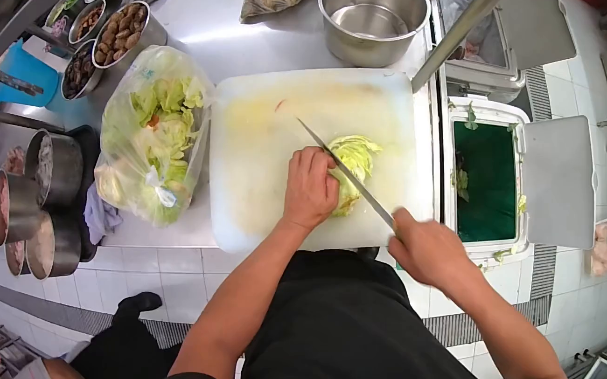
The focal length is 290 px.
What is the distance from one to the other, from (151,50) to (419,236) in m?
0.603

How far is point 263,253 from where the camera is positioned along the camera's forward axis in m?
0.422

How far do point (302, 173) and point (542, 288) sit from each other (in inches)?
69.33

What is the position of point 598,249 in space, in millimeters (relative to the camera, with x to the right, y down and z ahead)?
(1874, 326, 1083)

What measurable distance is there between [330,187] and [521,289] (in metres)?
1.589

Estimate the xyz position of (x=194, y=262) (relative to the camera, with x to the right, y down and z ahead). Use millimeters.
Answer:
(-616, 378, 1482)

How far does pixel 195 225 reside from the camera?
0.625 m

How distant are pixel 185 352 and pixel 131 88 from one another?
415mm

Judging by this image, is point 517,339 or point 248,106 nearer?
point 517,339

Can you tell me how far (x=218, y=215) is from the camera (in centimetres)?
54.1

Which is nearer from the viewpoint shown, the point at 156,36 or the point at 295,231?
the point at 295,231

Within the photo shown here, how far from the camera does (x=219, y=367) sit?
27.0cm

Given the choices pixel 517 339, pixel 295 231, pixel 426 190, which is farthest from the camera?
pixel 426 190

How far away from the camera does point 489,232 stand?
78.8 centimetres

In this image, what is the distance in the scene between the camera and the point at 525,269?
1278 millimetres

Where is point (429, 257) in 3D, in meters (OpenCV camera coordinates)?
(0.153, 0.082, 0.320)

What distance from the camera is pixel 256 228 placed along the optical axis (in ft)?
1.752

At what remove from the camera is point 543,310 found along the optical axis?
122.9 centimetres

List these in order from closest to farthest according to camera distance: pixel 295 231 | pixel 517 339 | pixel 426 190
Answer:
pixel 517 339 → pixel 295 231 → pixel 426 190

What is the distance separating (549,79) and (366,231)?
1.884 metres

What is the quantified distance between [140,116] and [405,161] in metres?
0.515

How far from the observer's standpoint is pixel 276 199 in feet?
1.728
